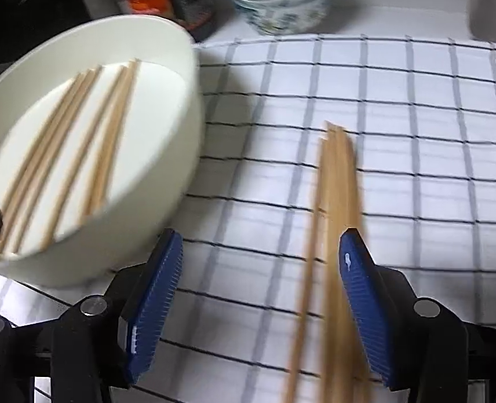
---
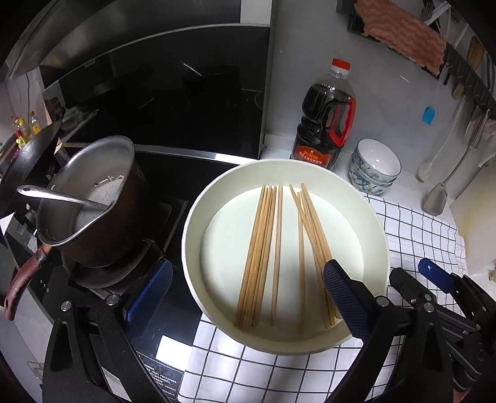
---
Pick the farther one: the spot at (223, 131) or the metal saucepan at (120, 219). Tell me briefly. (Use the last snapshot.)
My answer is the spot at (223, 131).

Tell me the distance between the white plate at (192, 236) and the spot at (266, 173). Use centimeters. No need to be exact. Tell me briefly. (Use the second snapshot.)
~16 centimetres

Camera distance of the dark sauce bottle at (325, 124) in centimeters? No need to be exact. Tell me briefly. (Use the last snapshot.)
Looks like 29 centimetres.

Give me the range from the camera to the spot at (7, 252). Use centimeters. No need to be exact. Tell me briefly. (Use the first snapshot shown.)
26 centimetres.

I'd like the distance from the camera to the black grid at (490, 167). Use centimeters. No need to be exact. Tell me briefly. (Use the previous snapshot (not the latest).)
The black grid at (490, 167) sits about 24 centimetres away.

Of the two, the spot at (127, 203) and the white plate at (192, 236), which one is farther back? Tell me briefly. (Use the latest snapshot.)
The white plate at (192, 236) lies farther out.

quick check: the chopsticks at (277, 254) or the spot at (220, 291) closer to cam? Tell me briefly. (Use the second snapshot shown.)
The spot at (220, 291) is closer.

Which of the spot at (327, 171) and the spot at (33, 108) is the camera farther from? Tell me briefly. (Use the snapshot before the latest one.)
Looks like the spot at (33, 108).

